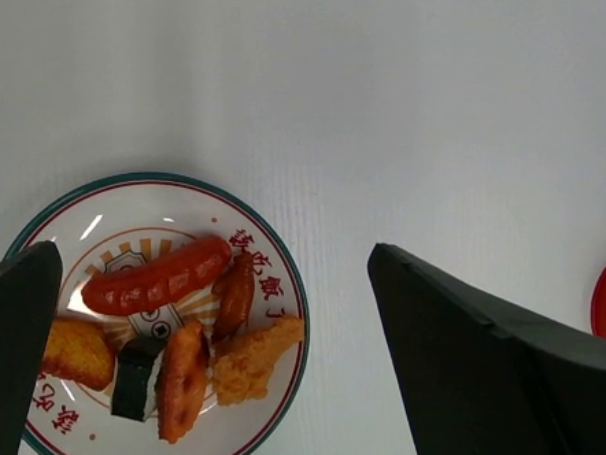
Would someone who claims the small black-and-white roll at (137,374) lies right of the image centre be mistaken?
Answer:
Yes.
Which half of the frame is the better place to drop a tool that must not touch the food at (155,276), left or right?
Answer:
Right.
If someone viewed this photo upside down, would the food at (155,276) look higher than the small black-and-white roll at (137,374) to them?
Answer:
No.
